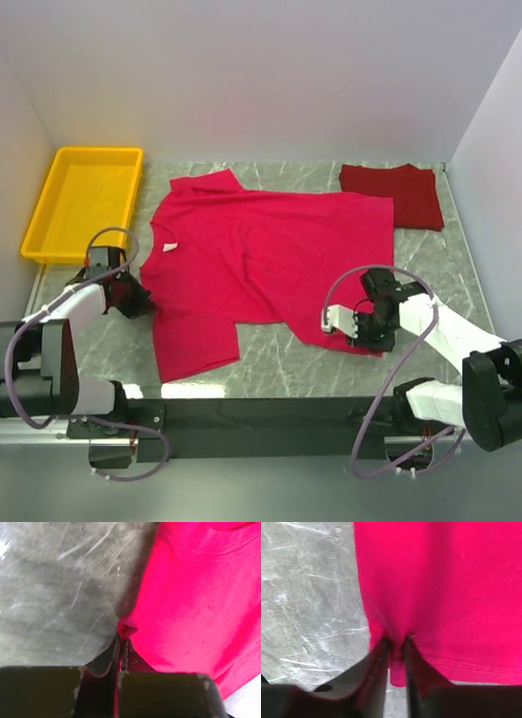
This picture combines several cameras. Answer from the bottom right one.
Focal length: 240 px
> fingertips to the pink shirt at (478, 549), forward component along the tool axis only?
0.011 meters.
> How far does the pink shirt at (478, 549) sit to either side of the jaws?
Right 0.039 meters.
